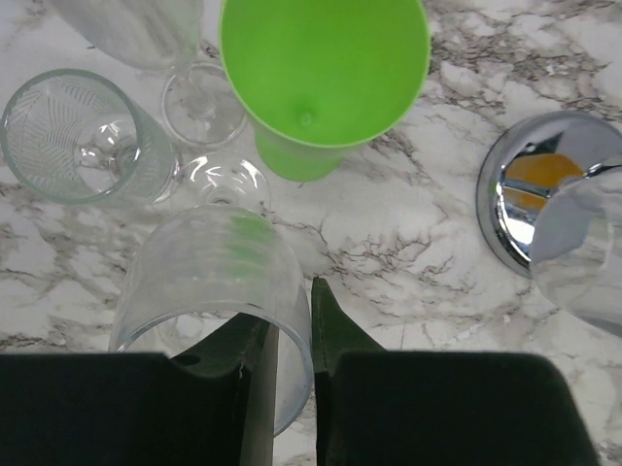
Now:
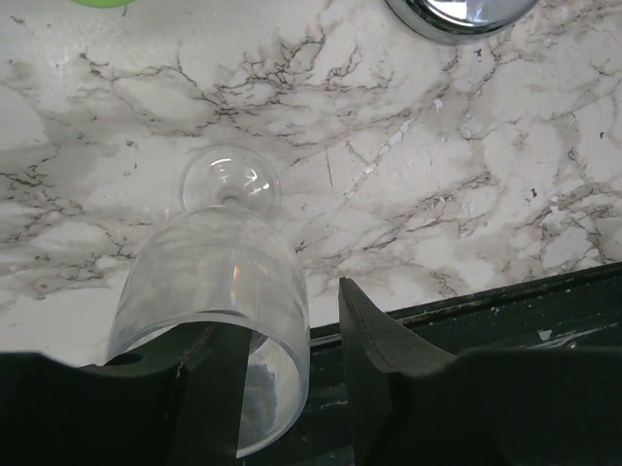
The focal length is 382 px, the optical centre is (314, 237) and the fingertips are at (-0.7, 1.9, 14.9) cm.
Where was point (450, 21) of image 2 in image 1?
[525, 258]
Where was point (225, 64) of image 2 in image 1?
[352, 238]
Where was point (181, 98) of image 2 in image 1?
[312, 250]
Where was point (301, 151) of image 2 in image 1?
[385, 319]
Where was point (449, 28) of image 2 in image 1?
[525, 264]
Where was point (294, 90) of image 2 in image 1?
[395, 272]
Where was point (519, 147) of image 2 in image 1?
[574, 380]
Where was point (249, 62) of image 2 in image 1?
[369, 242]
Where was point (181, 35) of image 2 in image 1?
[330, 210]
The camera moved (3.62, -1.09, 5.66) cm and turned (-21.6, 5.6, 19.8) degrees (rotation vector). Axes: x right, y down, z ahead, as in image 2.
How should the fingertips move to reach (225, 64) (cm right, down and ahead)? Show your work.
Same point in image 1: (352, 238)
Lens distortion: small
Without the rotation = (352, 238) rotated by (21.6, -5.6, -19.8) degrees = (288, 83)
Disparity in x = 288 - 225 = 63 px
Pixels from centre = 288 - 314 = -26 px
Depth = (focal length × move right - pixels from centre × move ahead) / disparity = (382 × 3.62 - (-26) × 5.66) / 63 = (1382.84 - (-147.16)) / 63 = 1530 / 63 = 24.3 cm
Right of the camera = (x - centre x) × depth / focal length = (225 - 314) × 24.3 / 382 = -5.7 cm
Down from the camera = (y - centre y) × depth / focal length = (64 - 237) × 24.3 / 382 = -11.0 cm
From the fingertips = (right, down, depth) - fingertips = (-5.7, -11.0, 24.3) - (-0.7, 1.9, 14.9) = (-5.0, -12.9, 9.4) cm
Between the fingers? no
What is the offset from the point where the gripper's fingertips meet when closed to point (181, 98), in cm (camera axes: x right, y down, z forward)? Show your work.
Same point in image 1: (312, 250)
Lens distortion: small
Without the rotation = (312, 250) rotated by (21.6, -5.6, -19.8) degrees = (252, 110)
Disparity in x = 252 - 181 = 71 px
Pixels from centre = 252 - 314 = -62 px
Depth = (focal length × move right - pixels from centre × move ahead) / disparity = (382 × 3.62 - (-62) × 5.66) / 71 = (1382.84 - (-350.92)) / 71 = 1733.76 / 71 = 24.4 cm
Right of the camera ≈ -8.6 cm
Down from the camera ≈ -9.0 cm
From the fingertips = (right, down, depth) - fingertips = (-8.6, -9.0, 24.4) - (-0.7, 1.9, 14.9) = (-7.9, -10.9, 9.5) cm
Between the fingers? no
